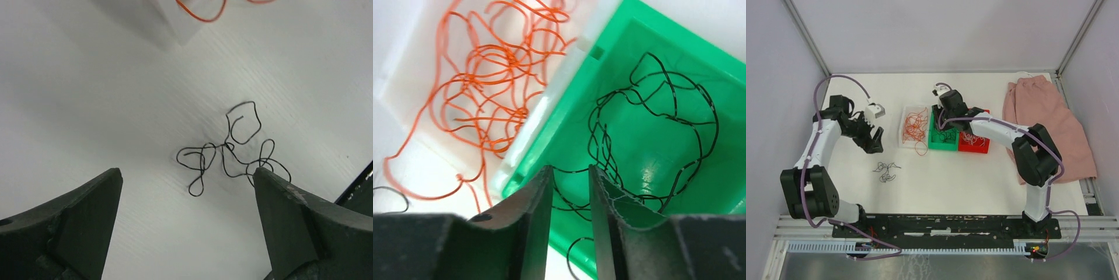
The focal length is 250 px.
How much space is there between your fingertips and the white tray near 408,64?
223 millimeters.

